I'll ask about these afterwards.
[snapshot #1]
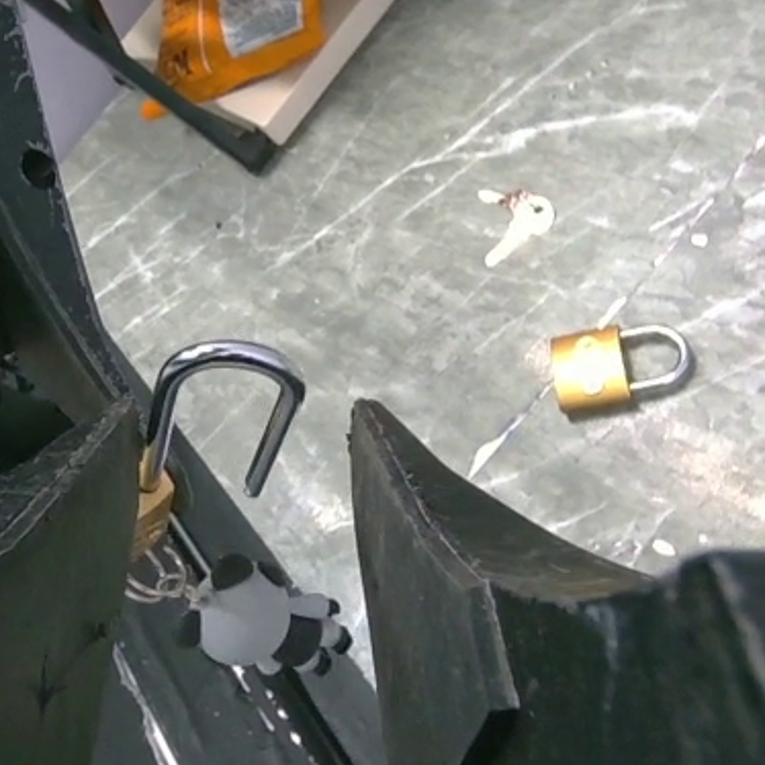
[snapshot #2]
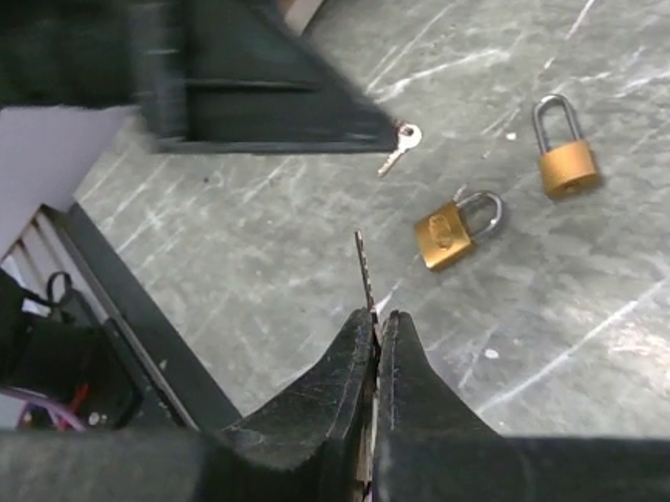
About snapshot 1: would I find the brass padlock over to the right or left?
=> right
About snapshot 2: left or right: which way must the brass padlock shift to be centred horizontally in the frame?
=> left
